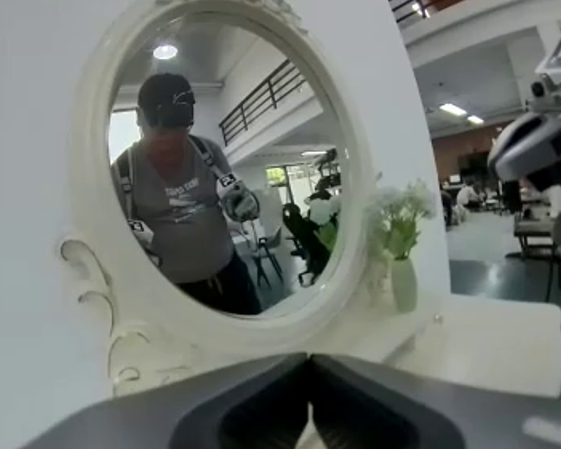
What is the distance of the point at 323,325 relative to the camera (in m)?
0.485

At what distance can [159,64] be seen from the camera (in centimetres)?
31.3

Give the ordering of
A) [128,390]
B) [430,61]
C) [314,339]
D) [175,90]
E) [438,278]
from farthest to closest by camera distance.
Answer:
[430,61] > [438,278] > [314,339] > [175,90] > [128,390]

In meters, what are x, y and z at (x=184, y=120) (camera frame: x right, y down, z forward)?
(-0.153, -0.164, 0.356)

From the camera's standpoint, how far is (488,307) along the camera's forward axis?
0.579m

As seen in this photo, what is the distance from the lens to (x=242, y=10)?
0.368 m

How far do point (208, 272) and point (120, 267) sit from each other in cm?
13.6

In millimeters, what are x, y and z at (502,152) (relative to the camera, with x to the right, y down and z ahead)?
(213, -72, 175)

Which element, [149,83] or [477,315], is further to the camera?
[477,315]

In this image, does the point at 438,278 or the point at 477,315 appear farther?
the point at 438,278

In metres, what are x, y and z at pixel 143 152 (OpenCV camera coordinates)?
(-0.195, -0.102, 0.314)

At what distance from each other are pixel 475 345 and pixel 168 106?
2.738ft

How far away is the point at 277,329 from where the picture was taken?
434mm

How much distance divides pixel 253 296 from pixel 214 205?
0.176 metres

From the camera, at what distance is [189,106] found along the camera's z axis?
359mm

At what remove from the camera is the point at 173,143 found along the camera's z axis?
1.141 feet

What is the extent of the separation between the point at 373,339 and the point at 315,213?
0.324 m

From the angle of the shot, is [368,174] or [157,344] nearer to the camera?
[157,344]

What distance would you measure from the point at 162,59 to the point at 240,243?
1.070ft

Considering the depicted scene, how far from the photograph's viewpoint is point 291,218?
488mm

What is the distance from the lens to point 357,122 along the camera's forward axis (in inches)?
22.54

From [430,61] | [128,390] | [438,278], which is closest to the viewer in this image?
[128,390]

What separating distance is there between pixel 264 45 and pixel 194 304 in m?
0.496
